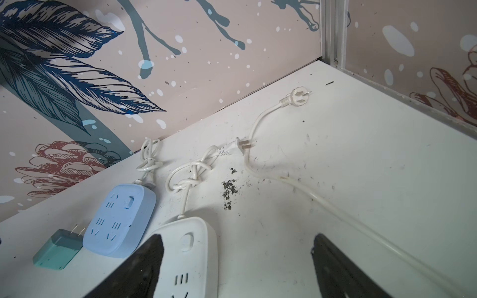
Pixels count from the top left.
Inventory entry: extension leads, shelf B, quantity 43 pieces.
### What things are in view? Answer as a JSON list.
["blue power strip", "white power strip", "teal block with plug prongs", "pale cords", "small dark bits", "white surface", "leaf-patterned walls", "dark gripper fingers"]

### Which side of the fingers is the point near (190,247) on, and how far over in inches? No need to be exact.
2 in left

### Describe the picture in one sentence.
A blue and a white power strip with knotted pale cords lie on a white surface beside a teal plug-like block and some small dark bits, with leaf-patterned walls behind and two dark gripper fingers at the bottom.

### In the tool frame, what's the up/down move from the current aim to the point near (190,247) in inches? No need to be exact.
4 in down

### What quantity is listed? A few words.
43 pieces

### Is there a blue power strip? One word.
Yes

